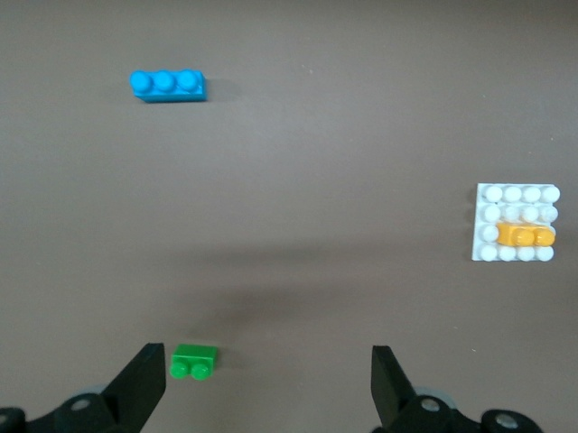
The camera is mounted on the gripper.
Assuming the lens faces south, is the blue three-stud brick at (163, 86) west or east of the yellow block at (515, 234)? -> East
An arrow drawn on the photo from the blue three-stud brick at (163, 86) to the yellow block at (515, 234) points which way horizontally, left or right? -> Right
